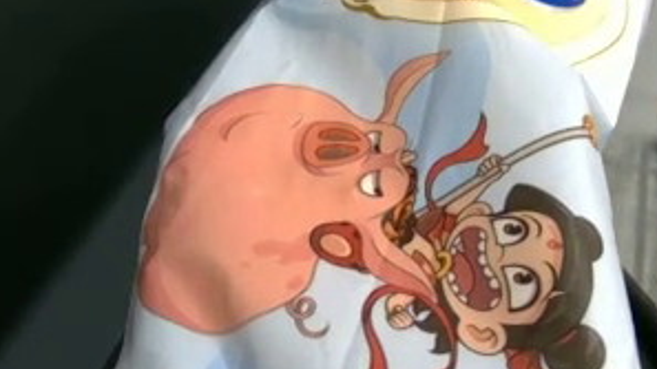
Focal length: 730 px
How far away from the viewer does the spot at (113, 100) sit, in mm? -> 320 millimetres.
Compute the depth of the spot at (67, 354) in camera coordinates. In mm, please. -> 225 millimetres.
Tell me the distance between the camera and the spot at (647, 191). In mm, please. -> 1539 millimetres.
closer to camera: the spot at (74, 268) or the spot at (153, 113)? -> The spot at (74, 268).
